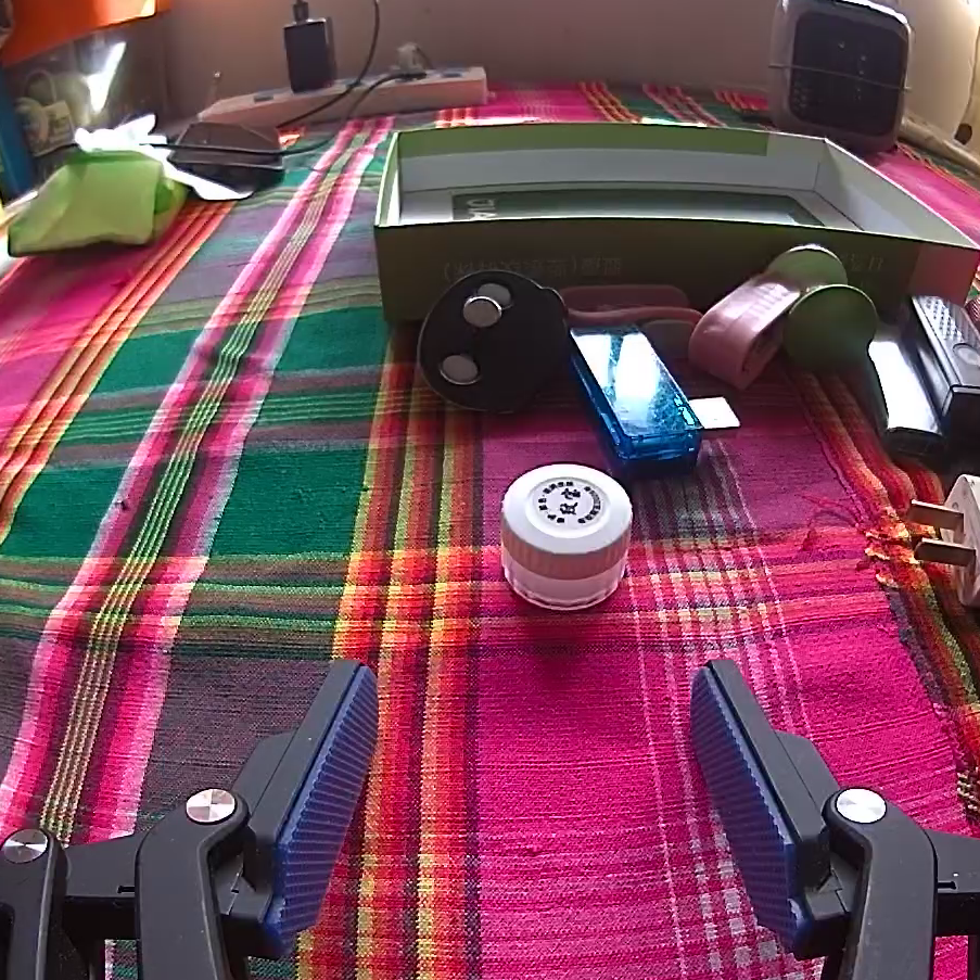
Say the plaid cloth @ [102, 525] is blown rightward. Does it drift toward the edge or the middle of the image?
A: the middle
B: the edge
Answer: A
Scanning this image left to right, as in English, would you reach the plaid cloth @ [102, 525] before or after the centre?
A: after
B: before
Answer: B
